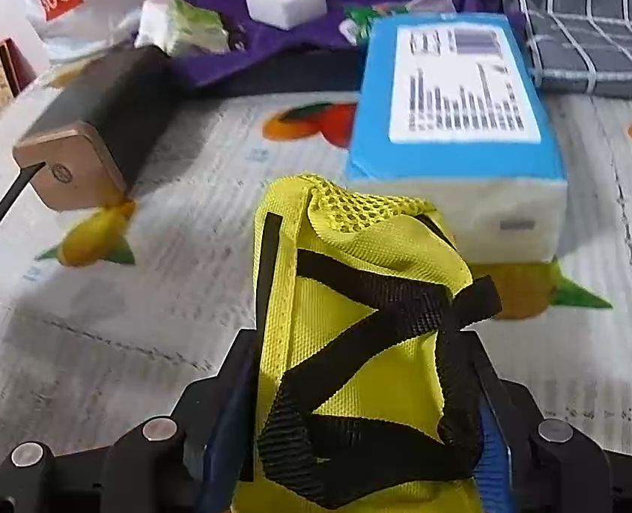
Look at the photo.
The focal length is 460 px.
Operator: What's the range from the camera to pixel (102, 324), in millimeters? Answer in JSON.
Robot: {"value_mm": 227}
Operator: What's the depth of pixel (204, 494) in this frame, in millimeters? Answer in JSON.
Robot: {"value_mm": 69}
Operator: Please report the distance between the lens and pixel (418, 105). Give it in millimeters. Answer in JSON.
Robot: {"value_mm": 195}
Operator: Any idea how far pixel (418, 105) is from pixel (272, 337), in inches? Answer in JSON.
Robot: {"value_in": 5.4}
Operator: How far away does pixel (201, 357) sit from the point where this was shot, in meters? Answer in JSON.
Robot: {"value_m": 0.203}
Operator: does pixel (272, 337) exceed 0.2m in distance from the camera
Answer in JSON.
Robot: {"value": false}
